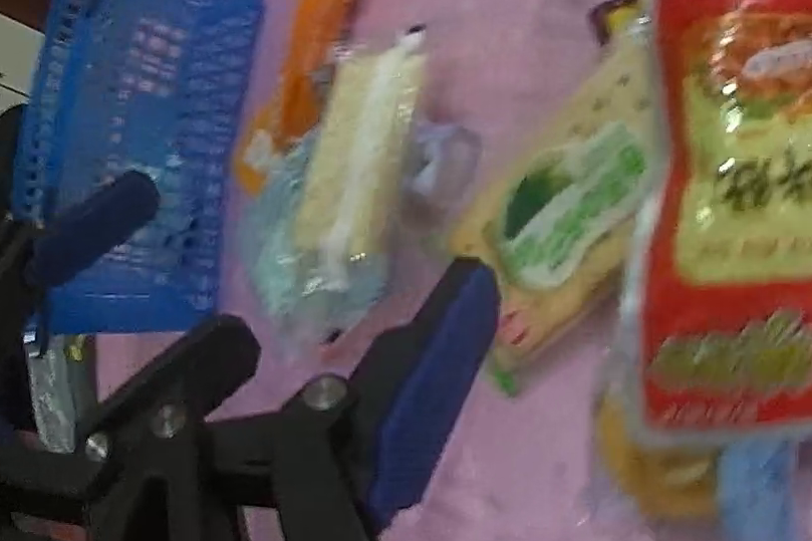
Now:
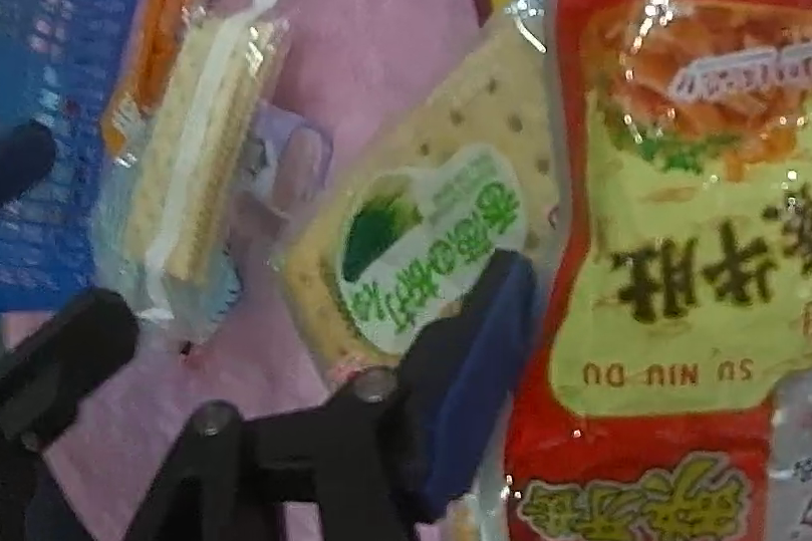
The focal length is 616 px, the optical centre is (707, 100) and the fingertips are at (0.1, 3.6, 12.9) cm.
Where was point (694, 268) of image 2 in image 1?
[770, 179]
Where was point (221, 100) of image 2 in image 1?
[386, 116]
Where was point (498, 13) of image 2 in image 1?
[620, 33]
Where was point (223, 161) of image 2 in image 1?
[388, 163]
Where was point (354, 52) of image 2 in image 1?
[494, 74]
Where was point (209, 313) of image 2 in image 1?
[360, 300]
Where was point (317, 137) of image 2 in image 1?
[465, 142]
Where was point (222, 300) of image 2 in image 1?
[375, 286]
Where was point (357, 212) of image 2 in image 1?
[518, 184]
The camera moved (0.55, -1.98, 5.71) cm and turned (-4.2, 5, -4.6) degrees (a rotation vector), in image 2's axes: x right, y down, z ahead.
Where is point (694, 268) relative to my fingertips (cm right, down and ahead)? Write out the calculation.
In image 1: (770, 179)
Lens distortion: small
Without the rotation = (770, 179) rotated by (4.2, -5, 4.6) degrees = (711, 136)
Parallax in y = 136 - 268 = -132 px
Pixels from centre = 136 - 100 = 36 px
Depth = (focal length * move down - pixels from centre * move ahead) / parallax = (616 * (-1.98) - 36 * 5.71) / (-132) = (-1219.68 - 205.56) / (-132) = -1425.24 / (-132) = 10.8 cm
Right of the camera = (x - centre x) * depth / focal length = (694 - 707) * 10.8 / 616 = -0.2 cm
Down from the camera = (y - centre y) * depth / focal length = (268 - 100) * 10.8 / 616 = 2.9 cm
From the fingertips = (right, down, depth) - fingertips = (-0.2, 2.9, 10.8) - (0.1, 3.6, 12.9) = (-0.3, -0.7, -2.1) cm
Between the fingers? maybe
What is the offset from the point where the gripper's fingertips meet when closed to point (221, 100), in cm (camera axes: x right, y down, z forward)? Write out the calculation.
In image 1: (386, 116)
Lens distortion: too large to triangulate
Depth by eye ≈ 13.8 cm
Right of the camera ≈ -14.2 cm
Down from the camera ≈ 0.0 cm
From the fingertips = (right, down, depth) - fingertips = (-14.2, 0.0, 13.8) - (0.1, 3.6, 12.9) = (-14.3, -3.6, 0.9) cm
Between the fingers? no
